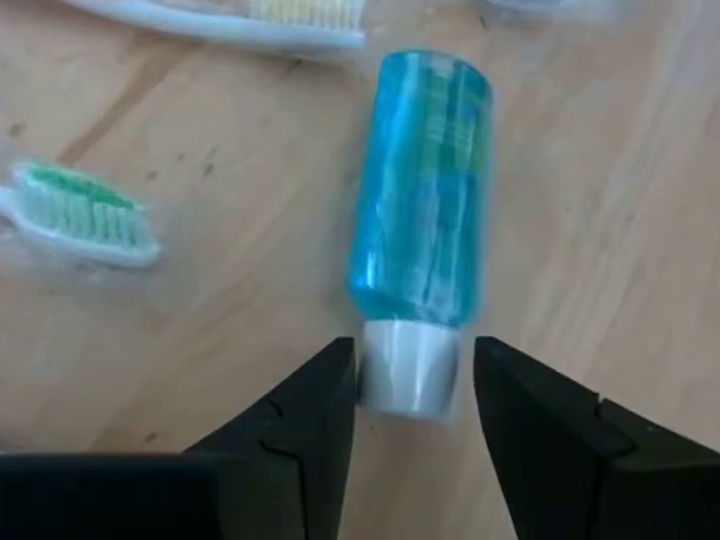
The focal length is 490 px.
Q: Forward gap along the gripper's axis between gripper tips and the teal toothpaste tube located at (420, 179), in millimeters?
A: Only counting the approach direction, the teal toothpaste tube located at (420, 179) is forward of the fingertip plane by 10 millimeters.
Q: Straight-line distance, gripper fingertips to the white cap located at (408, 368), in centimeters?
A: From the fingertips, the distance to the white cap located at (408, 368) comes to 0.7 centimeters.
